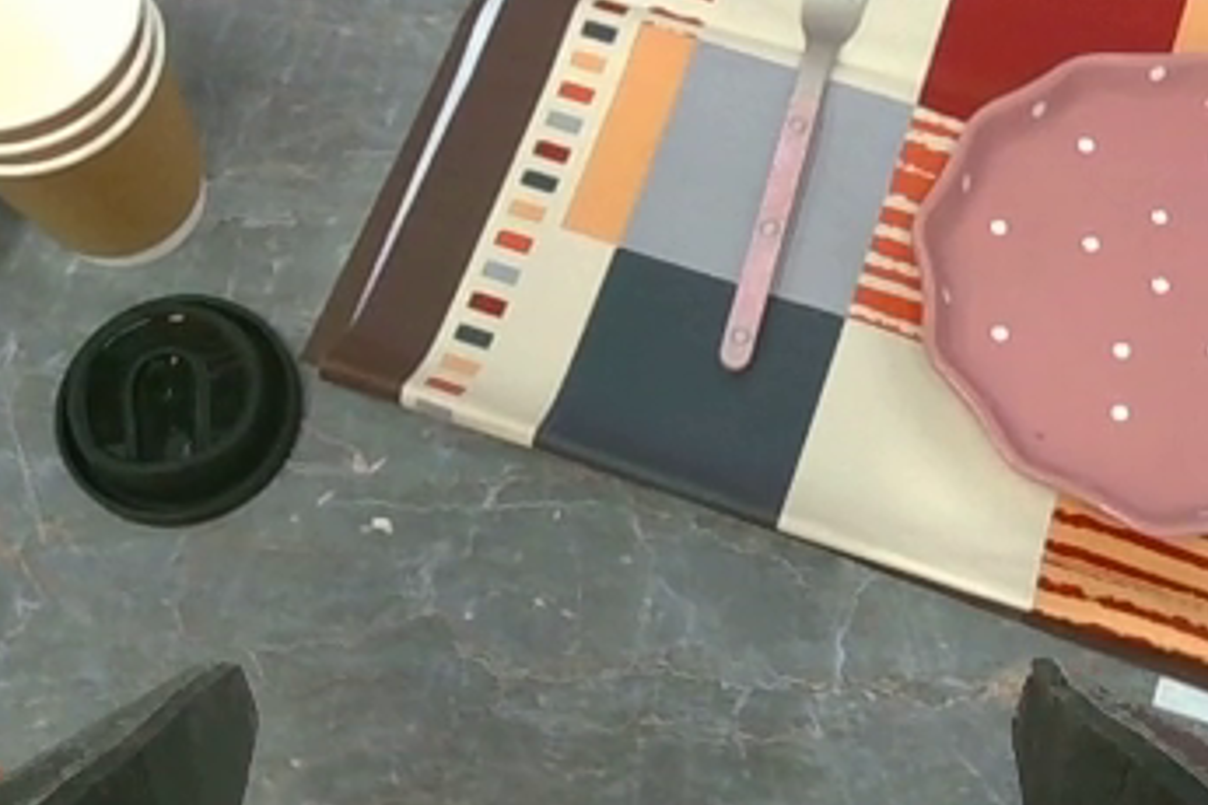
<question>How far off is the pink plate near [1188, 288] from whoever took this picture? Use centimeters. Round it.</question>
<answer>Around 51 centimeters.</answer>
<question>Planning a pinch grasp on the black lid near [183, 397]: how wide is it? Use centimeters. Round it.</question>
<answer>Around 9 centimeters.</answer>
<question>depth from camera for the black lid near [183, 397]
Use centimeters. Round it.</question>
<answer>Around 49 centimeters.</answer>
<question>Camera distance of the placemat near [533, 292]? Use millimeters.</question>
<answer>Around 522 millimeters.</answer>
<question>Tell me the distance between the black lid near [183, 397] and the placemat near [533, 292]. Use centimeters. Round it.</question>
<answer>Around 13 centimeters.</answer>
